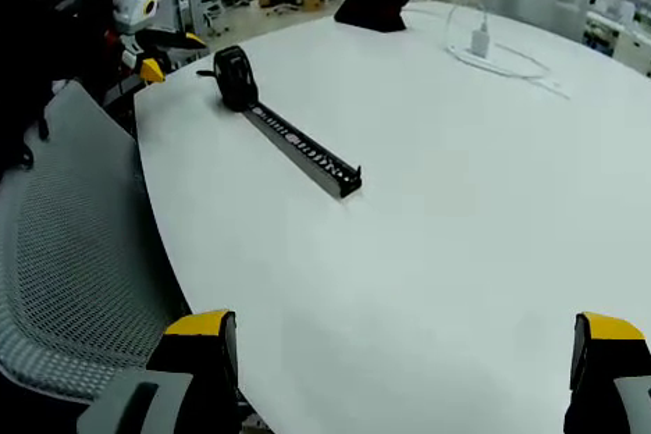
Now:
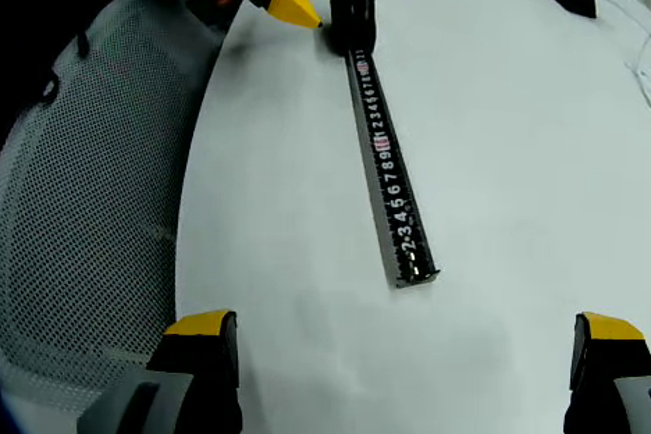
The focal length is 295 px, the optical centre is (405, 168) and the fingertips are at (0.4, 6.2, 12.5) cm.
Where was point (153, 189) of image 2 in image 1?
[121, 226]
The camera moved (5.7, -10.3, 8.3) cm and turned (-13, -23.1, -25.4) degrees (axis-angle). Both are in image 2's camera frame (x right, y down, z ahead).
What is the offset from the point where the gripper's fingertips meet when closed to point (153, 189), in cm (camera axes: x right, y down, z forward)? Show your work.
Same point in image 1: (121, 226)
Lens distortion: too large to triangulate
Estimated depth ≈ 19.1 cm
Right of the camera ≈ -22.3 cm
Down from the camera ≈ 1.9 cm
From the fingertips = (right, down, depth) - fingertips = (-22.3, 1.9, 19.1) - (0.4, 6.2, 12.5) = (-22.7, -4.3, 6.6) cm
Between the fingers? no
